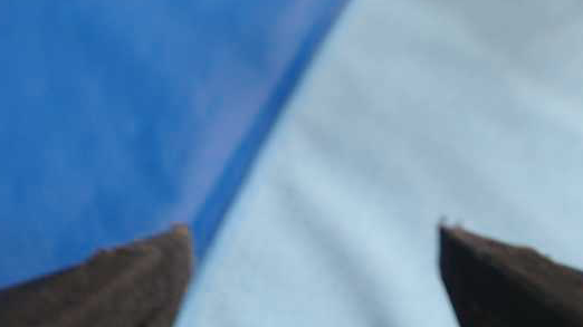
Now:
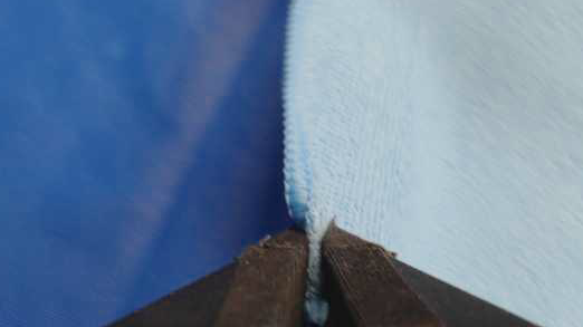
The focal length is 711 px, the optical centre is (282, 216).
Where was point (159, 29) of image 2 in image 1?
[170, 115]
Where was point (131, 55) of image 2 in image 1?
[145, 132]
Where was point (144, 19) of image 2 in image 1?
[159, 106]
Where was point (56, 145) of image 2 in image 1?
[74, 198]
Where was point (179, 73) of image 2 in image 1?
[183, 151]
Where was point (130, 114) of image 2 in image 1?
[139, 179]
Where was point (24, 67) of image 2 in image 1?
[53, 132]
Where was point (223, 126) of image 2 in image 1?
[217, 197]
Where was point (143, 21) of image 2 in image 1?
[158, 107]
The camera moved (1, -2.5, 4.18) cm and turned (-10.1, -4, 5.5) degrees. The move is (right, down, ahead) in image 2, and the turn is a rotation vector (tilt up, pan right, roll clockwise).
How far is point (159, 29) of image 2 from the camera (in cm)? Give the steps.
Match in image 1: (170, 115)
Lens distortion: small
Without the rotation = (170, 115) rotated by (10.1, 4, -5.5) degrees = (201, -6)
Shift in x = 201 − 159 = 42 px
Pixels from centre = 201 − 282 = -81 px
Depth = (focal length × move right − pixels from centre × move ahead) / shift = (711 × 1 − (-81) × 4.18) / 42 = (711 − (-338.58)) / 42 = 1049.58 / 42 = 25.0 cm
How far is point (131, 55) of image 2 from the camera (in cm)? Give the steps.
Match in image 1: (145, 132)
Lens distortion: small
Without the rotation = (145, 132) rotated by (10.1, 4, -5.5) degrees = (178, 14)
Shift in x = 178 − 131 = 47 px
Pixels from centre = 178 − 282 = -104 px
Depth = (focal length × move right − pixels from centre × move ahead) / shift = (711 × 1 − (-104) × 4.18) / 47 = (711 − (-434.72)) / 47 = 1145.72 / 47 = 24.4 cm
